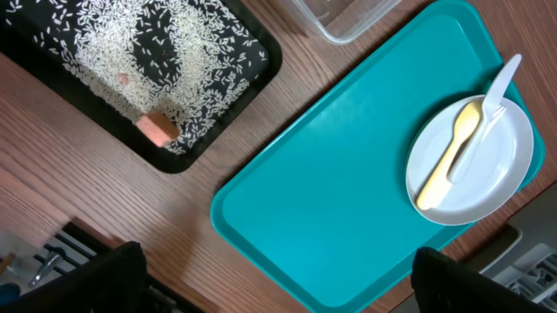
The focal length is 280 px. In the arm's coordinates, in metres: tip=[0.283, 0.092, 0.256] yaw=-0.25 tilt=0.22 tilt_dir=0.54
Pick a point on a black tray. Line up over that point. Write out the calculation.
Black tray: pixel (18, 48)
Going straight down, the gripper lands at: (246, 120)
Gap right in the picture: about -0.223 m
Gap up in the picture: about 0.078 m
Picture right, in the arm's axes = (cos(yaw), sin(yaw)) = (cos(-0.25), sin(-0.25)) = (0.969, -0.247)
Picture up, in the arm's axes = (-sin(yaw), cos(yaw)) = (0.247, 0.969)
Move = gap right * picture right + gap up * picture up = -0.223 * (0.969, -0.247) + 0.078 * (0.247, 0.969) = (-0.197, 0.131) m
Goal = tip + move = (0.283, 0.092) + (-0.197, 0.131) = (0.086, 0.223) m
Length of the move = sqrt((-0.197)^2 + 0.131^2) = 0.237 m
Lined up to begin with (within 0.02 m)? 0.237 >= 0.02, so no
